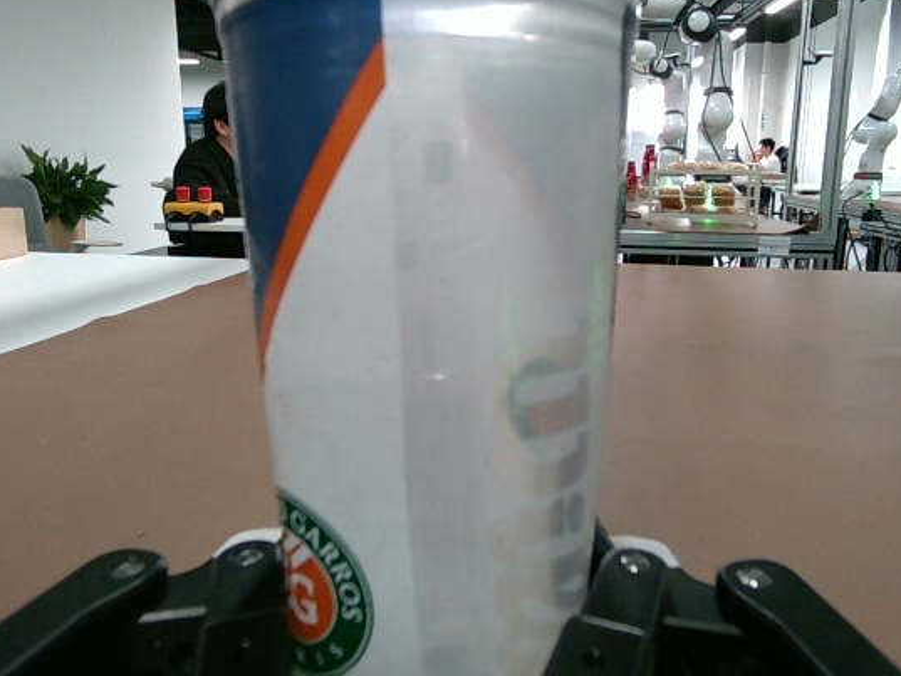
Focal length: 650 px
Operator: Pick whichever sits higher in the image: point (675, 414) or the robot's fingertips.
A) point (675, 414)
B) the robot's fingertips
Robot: A
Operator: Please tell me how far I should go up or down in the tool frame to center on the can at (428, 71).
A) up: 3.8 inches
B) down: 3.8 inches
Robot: A
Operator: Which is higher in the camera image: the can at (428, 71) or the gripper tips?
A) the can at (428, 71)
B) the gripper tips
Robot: A
